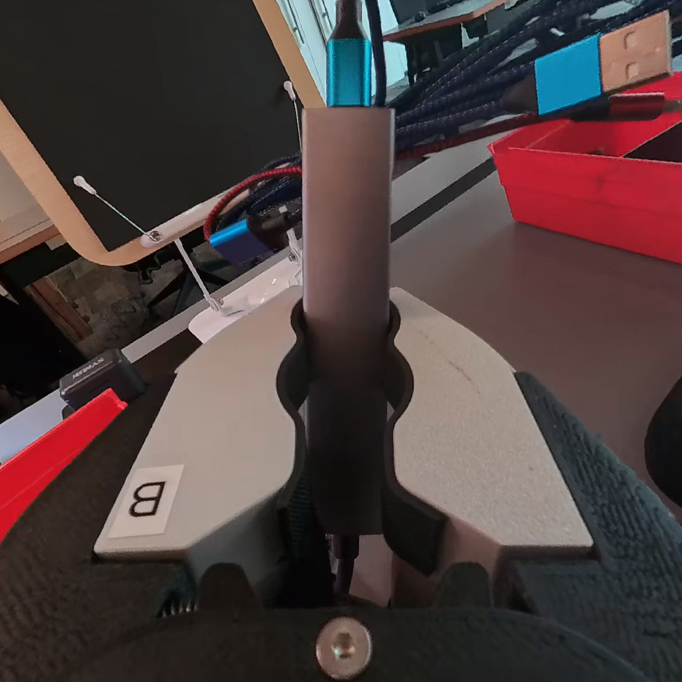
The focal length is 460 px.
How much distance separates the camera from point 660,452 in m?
0.28

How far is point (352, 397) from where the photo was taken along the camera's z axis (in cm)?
11.5

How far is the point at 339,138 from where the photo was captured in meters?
0.10

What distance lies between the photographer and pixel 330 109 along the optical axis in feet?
0.33

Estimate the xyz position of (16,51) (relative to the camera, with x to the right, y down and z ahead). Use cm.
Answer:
(-31.3, -28.1, 44.6)

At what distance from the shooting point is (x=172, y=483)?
0.252ft

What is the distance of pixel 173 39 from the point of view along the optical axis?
1.627 ft

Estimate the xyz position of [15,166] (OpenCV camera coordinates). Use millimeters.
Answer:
(-323, -176, 463)

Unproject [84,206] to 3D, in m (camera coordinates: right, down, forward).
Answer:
(-0.268, -0.142, 0.488)

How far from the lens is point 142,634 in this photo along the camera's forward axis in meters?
0.05

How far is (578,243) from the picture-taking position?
0.50 metres

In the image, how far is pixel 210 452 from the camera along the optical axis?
8.3cm
